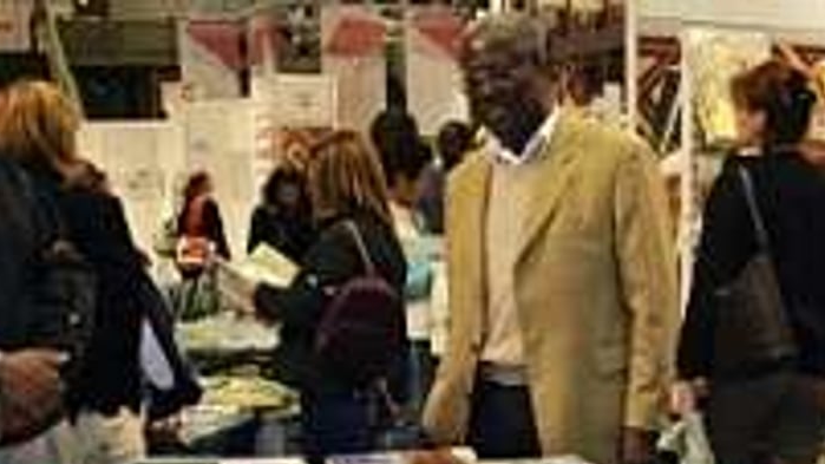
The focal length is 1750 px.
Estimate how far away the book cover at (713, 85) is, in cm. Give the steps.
Edges: (726, 29), (726, 141)
True size ≈ 33.4 cm
Size in pixels = 141 - 29 = 112 px
Depth = focal length · true size / size in pixels = 1750 · 33.4 / 112 = 521.9 cm
